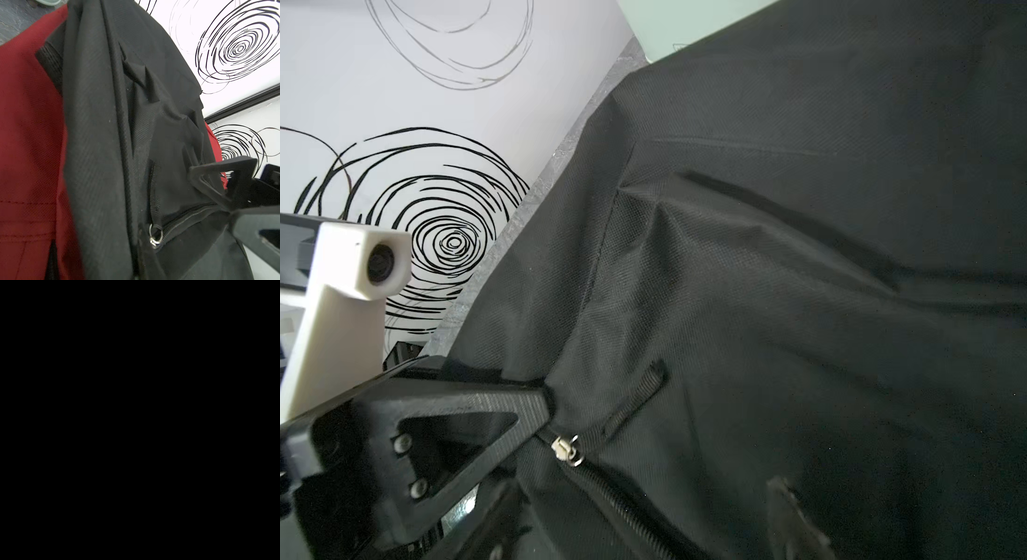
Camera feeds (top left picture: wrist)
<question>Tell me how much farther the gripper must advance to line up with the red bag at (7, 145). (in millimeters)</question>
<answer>27</answer>
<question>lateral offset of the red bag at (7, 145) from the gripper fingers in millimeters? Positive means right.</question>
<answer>-77</answer>
